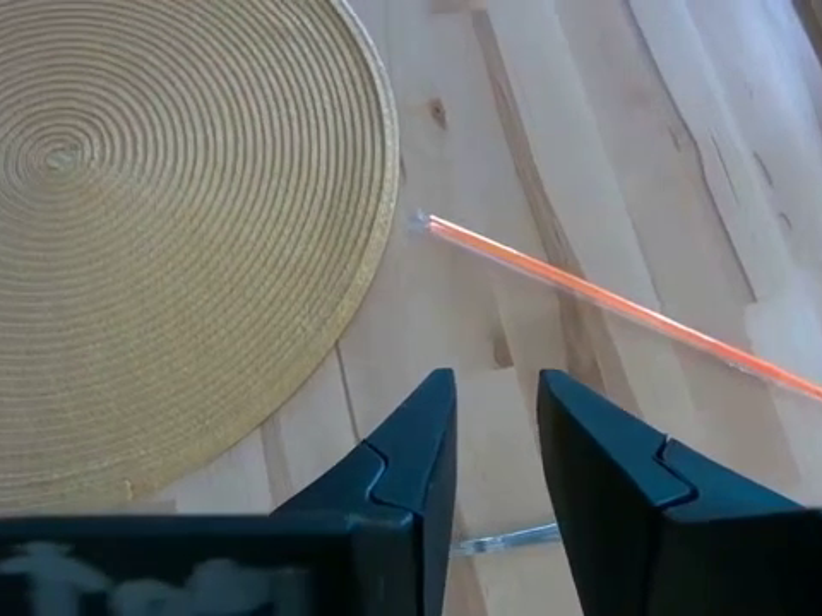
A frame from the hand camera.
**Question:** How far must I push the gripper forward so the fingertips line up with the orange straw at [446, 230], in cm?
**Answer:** 20.5

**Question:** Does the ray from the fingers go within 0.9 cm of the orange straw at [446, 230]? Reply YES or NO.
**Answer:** NO

